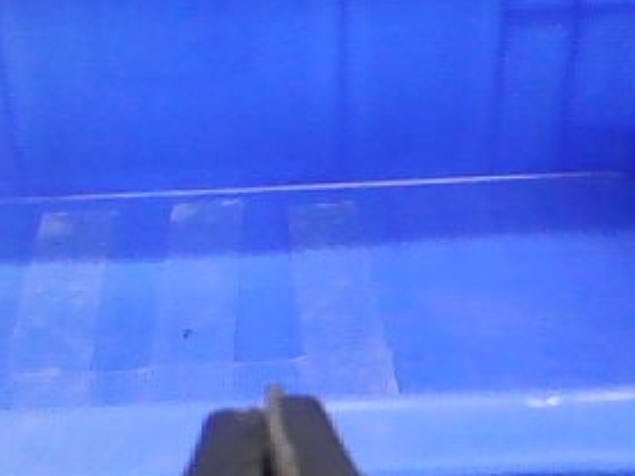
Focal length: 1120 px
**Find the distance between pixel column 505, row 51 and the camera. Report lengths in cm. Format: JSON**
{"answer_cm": 43.8}

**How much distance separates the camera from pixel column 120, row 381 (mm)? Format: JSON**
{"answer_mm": 380}

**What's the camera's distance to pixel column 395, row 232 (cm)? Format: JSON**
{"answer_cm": 44.2}

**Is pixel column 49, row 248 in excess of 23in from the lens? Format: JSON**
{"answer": false}

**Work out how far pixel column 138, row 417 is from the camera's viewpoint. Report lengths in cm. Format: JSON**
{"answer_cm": 14.5}

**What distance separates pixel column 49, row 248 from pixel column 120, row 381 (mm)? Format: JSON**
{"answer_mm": 83}

